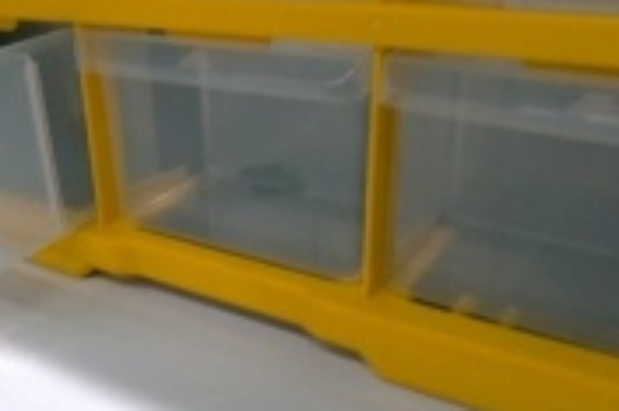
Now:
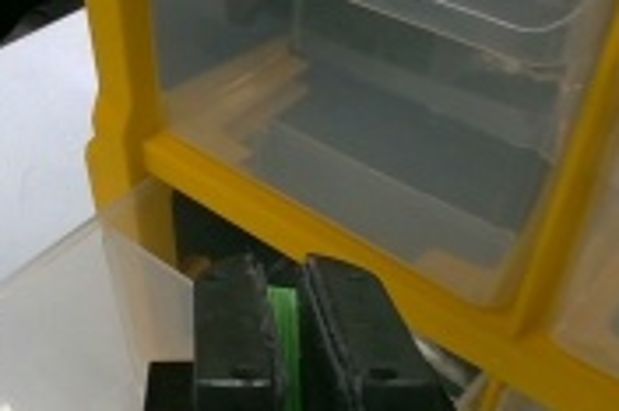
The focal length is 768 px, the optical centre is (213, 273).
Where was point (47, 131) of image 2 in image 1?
out of view
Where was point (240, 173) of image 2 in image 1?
out of view
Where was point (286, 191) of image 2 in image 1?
out of view
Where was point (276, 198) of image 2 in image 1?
out of view
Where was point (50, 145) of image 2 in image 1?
out of view
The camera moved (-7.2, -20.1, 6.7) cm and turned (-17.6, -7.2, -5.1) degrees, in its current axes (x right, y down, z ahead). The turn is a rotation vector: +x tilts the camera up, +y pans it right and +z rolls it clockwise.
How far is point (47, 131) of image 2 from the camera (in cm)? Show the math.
Match in image 1: out of view, so can't triangulate
Depth by eye ≈ 44.8 cm
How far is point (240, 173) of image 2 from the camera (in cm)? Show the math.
Match in image 1: out of view, so can't triangulate
Depth by eye ≈ 21.6 cm
